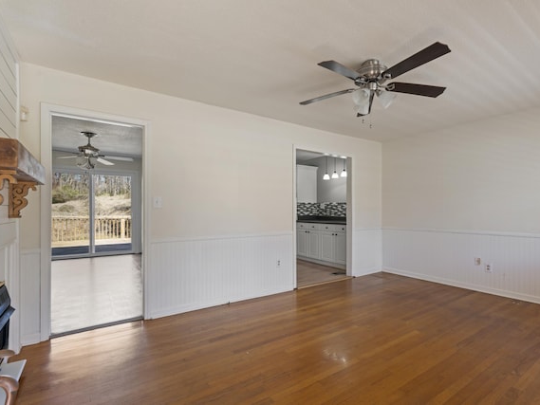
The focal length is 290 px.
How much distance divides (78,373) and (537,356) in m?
3.53

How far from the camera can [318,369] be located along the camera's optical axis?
2.15 metres

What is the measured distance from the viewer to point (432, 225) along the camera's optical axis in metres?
4.63

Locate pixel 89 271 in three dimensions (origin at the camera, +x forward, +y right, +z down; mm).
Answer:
(5385, -3267, 1258)

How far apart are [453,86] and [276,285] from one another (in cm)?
314

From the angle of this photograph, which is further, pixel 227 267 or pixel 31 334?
pixel 227 267

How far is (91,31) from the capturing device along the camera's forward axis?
207cm

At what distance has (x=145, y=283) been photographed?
3.13m

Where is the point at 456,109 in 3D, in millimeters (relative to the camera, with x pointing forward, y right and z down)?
(3585, 2313, -1154)

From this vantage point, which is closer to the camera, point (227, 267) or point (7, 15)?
point (7, 15)

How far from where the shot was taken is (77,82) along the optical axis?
2.80m

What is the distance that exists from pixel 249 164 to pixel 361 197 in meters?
2.28

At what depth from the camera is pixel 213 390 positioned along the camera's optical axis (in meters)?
1.94

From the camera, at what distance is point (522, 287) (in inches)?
144

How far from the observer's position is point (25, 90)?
2592 millimetres

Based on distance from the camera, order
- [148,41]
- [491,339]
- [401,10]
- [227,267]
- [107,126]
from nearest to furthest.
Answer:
[401,10]
[148,41]
[491,339]
[227,267]
[107,126]

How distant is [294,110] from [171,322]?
2.81 metres

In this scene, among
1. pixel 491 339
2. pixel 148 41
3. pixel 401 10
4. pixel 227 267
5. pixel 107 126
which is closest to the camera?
pixel 401 10

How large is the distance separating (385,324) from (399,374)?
34.9 inches

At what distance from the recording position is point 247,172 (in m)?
3.83

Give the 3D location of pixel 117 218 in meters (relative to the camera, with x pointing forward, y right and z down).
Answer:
(7.33, -3.78, 0.40)

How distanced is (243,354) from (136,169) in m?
6.25
